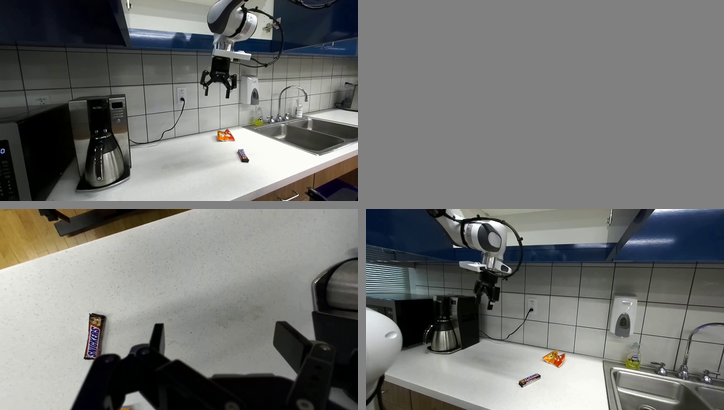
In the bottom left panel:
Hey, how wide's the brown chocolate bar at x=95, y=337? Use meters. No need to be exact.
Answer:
About 0.03 meters.
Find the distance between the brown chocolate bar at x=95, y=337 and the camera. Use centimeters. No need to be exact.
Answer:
About 47 centimeters.
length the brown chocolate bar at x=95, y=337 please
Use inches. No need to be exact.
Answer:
About 4 inches.
